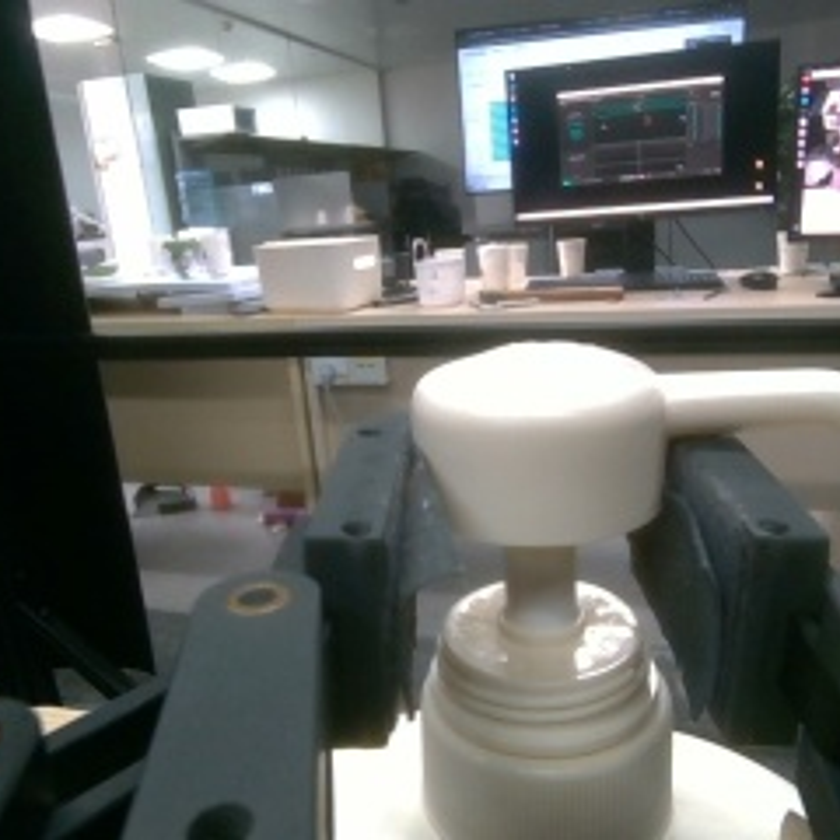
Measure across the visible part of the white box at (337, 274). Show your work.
Actual size ≈ 26.2 cm
Opposite edges: (260, 274), (379, 274)
Size in pixels = 379 - 260 = 119 px
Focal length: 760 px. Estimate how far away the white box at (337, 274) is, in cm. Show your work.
Distance from the camera = focal length · actual size / size in pixels = 760 · 26.2 / 119 = 167.3 cm
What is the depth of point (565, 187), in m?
1.806
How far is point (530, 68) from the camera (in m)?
1.748
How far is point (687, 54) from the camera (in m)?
1.654
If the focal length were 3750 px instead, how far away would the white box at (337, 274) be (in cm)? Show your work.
Distance from the camera = focal length · actual size / size in pixels = 3750 · 26.2 / 119 = 825.6 cm
